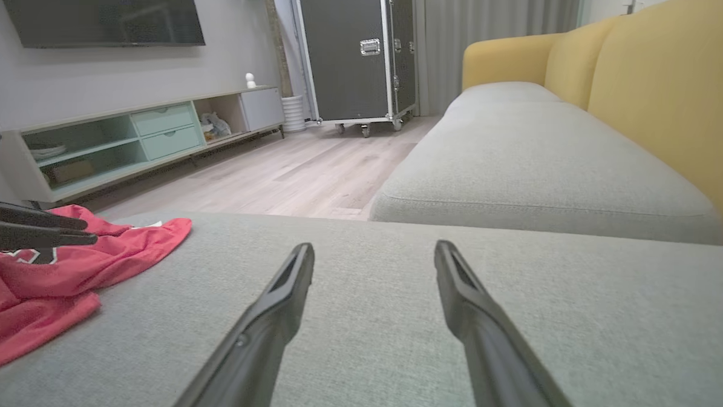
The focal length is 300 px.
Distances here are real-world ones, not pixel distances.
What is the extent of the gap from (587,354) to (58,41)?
251.5cm

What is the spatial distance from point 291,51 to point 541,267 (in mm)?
3866

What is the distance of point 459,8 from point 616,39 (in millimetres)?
2379

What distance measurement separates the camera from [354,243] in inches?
12.69

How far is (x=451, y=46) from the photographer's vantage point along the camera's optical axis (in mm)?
3113

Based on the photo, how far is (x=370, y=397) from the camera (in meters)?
0.15

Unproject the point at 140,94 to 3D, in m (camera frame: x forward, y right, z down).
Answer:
(2.129, -1.531, -0.750)

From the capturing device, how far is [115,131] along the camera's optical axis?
6.040 feet

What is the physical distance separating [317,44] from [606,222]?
2.54m

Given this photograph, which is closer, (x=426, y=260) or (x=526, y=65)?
(x=426, y=260)

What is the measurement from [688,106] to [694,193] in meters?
0.25

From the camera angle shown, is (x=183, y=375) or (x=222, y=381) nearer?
(x=222, y=381)

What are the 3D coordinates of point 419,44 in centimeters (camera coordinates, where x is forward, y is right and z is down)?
(317.9, 60.0, -163.1)

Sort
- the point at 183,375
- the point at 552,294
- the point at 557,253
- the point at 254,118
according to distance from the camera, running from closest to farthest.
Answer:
1. the point at 183,375
2. the point at 552,294
3. the point at 557,253
4. the point at 254,118

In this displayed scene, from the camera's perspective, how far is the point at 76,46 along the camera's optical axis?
5.646 feet

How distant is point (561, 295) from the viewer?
211 mm

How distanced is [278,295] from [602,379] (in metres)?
0.18

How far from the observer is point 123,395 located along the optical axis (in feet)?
0.57

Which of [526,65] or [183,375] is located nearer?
[183,375]

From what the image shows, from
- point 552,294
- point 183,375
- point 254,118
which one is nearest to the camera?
point 183,375

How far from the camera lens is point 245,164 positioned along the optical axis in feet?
7.40

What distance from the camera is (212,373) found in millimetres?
59

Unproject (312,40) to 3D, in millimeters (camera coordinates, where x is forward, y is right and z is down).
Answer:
(2495, -390, -1300)
